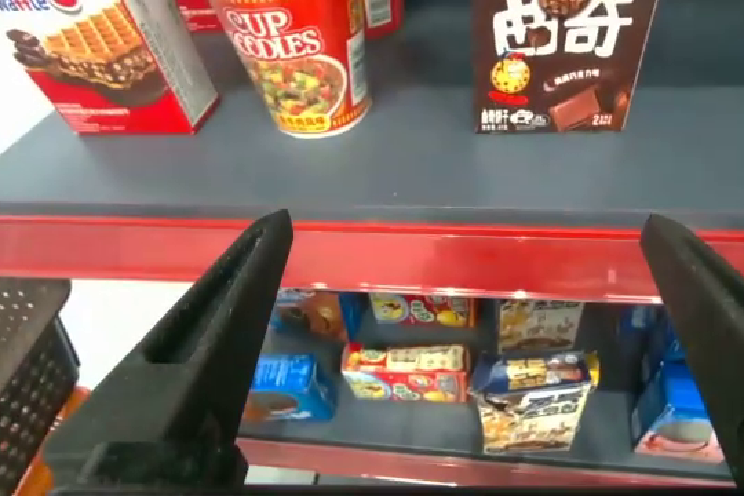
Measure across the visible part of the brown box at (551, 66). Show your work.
Real span ≈ 8.2 cm
Opposite edges: (474, 66), (639, 66)
Span in pixels = 639 - 474 = 165 px
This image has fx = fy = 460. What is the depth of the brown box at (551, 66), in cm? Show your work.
Depth = focal length * real span / span in pixels = 460 * 8.2 / 165 = 22.9 cm
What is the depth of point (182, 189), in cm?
25.4
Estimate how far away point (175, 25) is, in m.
0.266
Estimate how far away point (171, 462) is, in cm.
6.5
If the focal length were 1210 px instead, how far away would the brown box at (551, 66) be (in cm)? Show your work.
Depth = focal length * real span / span in pixels = 1210 * 8.2 / 165 = 60.1 cm
